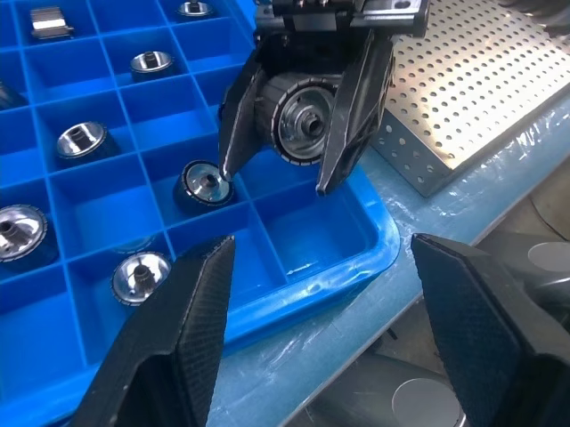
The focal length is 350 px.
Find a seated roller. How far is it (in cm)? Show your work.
Pixel: (202, 184)
Opposite edges: (183, 170), (216, 207)
Size in the image = sqrt((216 - 183)^2 + (207 - 170)^2) = 50 px
True size ≈ 3.1 cm
Depth = focal length * true size / size in the image = 350 * 3.1 / 50 = 21.7 cm
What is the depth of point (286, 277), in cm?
18.9
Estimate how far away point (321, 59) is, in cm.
16.3
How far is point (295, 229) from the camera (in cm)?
23.2
